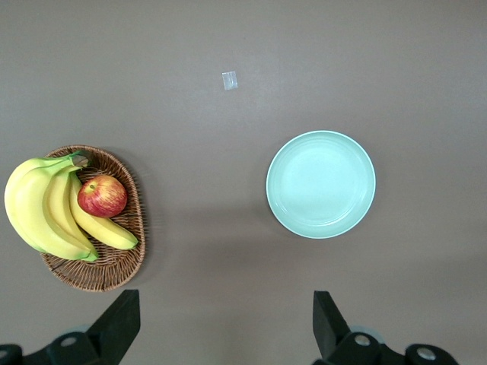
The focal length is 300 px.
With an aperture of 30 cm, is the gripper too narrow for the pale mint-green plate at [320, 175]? no
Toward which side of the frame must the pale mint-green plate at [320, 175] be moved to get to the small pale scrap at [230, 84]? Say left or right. left
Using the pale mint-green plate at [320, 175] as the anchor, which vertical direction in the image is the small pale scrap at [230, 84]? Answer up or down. up
